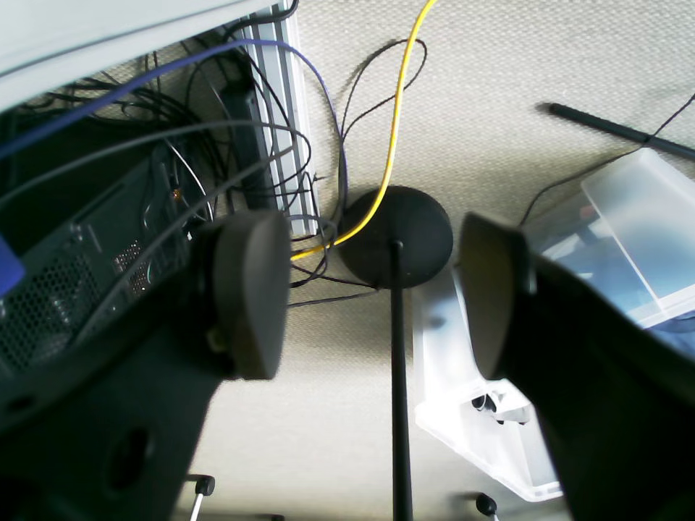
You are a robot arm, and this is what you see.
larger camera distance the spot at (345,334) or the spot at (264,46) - The spot at (345,334)
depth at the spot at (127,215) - 21.6 inches
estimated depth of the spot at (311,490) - 62.2 inches
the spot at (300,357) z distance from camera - 41.0 inches
